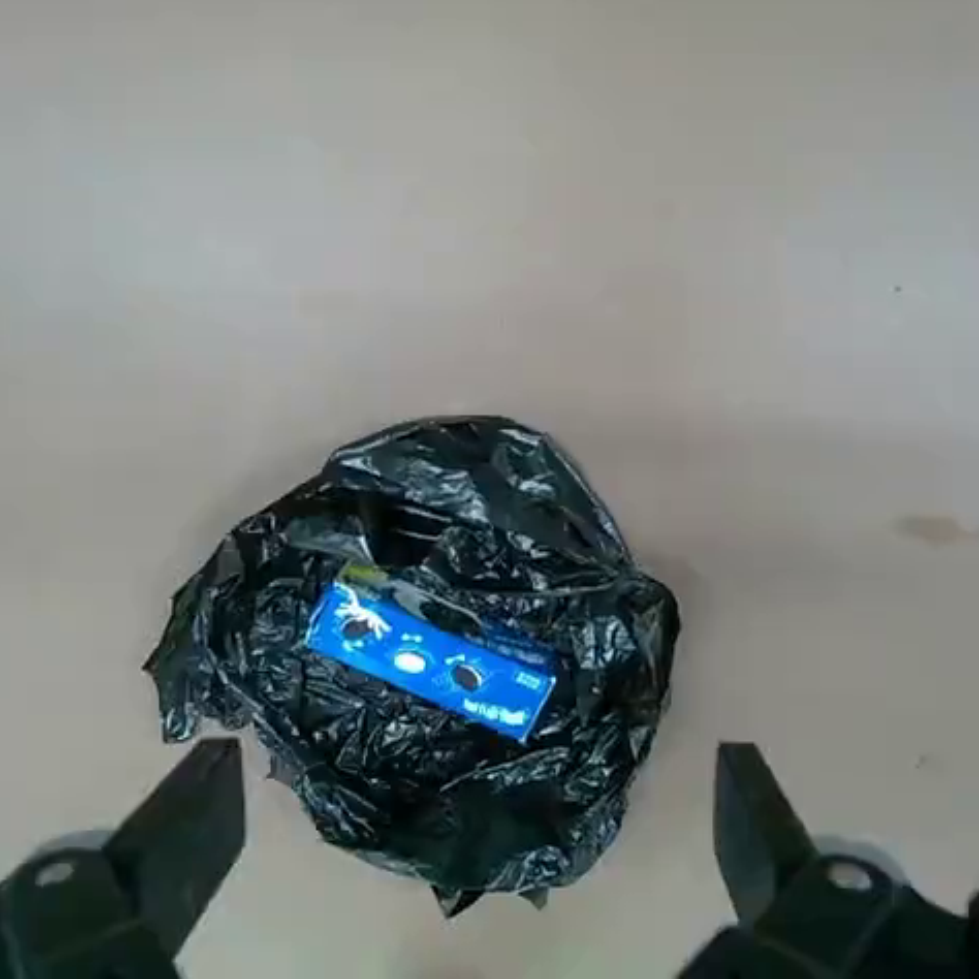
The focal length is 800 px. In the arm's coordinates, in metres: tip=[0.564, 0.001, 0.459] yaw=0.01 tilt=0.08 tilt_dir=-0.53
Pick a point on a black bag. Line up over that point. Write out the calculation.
Black bag: pixel (469, 509)
Going straight down, the gripper lands at: (482, 476)
Offset right in the image ≈ -0.008 m
Offset up in the image ≈ -0.019 m
Image right, in the arm's axes = (cos(yaw), sin(yaw)) = (cos(0.01), sin(0.01)) = (1.000, 0.010)
Image up, in the arm's axes = (-sin(yaw), cos(yaw)) = (-0.010, 1.000)
Move = offset right * image right + offset up * image up = -0.008 * (1.000, 0.010) + (-0.019) * (-0.010, 1.000) = (-0.008, -0.019) m
Target = tip + move = (0.564, 0.001) + (-0.008, -0.019) = (0.556, -0.018) m
Length of the move = sqrt((-0.008)^2 + (-0.019)^2) = 0.021 m
Lined up to begin with (within 0.02 m)? 0.021 >= 0.02, so no
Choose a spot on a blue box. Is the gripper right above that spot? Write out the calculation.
Blue box: pixel (360, 628)
Going straight down, the gripper lands at: (482, 476)
Offset right in the image ≈ -0.088 m
Offset up in the image ≈ -0.111 m
Image right, in the arm's axes = (cos(yaw), sin(yaw)) = (cos(0.01), sin(0.01)) = (1.000, 0.010)
Image up, in the arm's axes = (-sin(yaw), cos(yaw)) = (-0.010, 1.000)
Move = offset right * image right + offset up * image up = -0.088 * (1.000, 0.010) + (-0.111) * (-0.010, 1.000) = (-0.087, -0.112) m
Target = tip + move = (0.564, 0.001) + (-0.087, -0.112) = (0.477, -0.111) m
Length of the move = sqrt((-0.087)^2 + (-0.112)^2) = 0.142 m
Lined up (within 0.02 m)? 0.142 >= 0.02, so no
